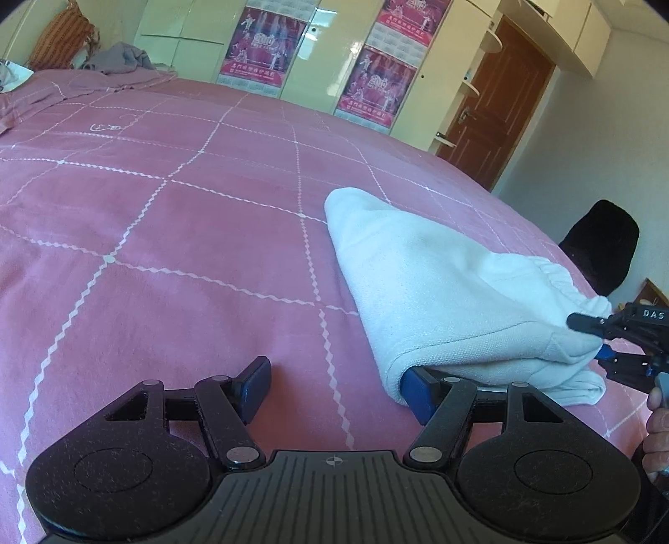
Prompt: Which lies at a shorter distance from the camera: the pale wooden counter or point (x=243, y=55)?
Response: This photo doesn't show any pale wooden counter.

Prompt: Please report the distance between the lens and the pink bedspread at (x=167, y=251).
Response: The pink bedspread at (x=167, y=251) sits about 198 mm away.

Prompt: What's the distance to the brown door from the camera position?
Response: Depth: 2323 mm.

